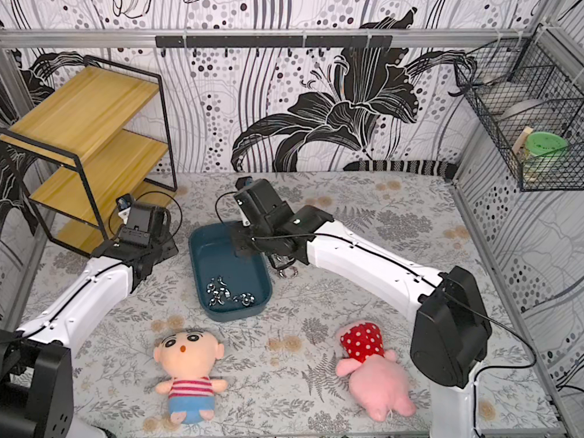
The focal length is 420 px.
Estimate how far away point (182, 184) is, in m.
1.200
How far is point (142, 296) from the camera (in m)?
0.991
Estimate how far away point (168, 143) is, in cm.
104.9
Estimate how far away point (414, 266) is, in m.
0.543
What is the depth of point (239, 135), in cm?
118.1
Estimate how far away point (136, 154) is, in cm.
104.4
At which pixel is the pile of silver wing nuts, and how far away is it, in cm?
(218, 294), 97.9 cm
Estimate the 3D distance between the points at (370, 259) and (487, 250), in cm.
74.6
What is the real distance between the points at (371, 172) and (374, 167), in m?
0.019
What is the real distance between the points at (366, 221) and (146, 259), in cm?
68.5
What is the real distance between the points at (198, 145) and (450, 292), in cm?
81.9
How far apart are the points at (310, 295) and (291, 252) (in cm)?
39.1
